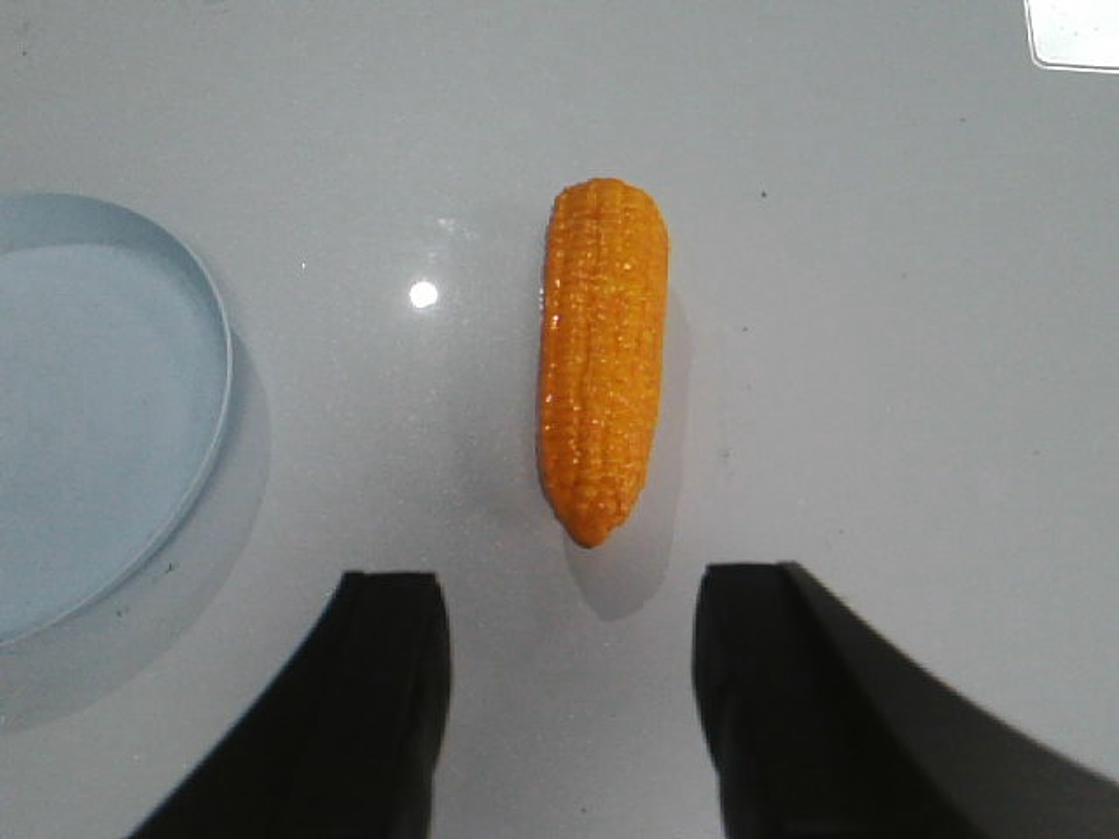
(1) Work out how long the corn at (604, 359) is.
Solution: around 13.3cm
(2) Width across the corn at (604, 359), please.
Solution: around 4.3cm
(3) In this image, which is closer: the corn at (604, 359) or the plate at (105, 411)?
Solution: the corn
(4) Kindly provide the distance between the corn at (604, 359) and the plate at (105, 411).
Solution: around 19.3cm
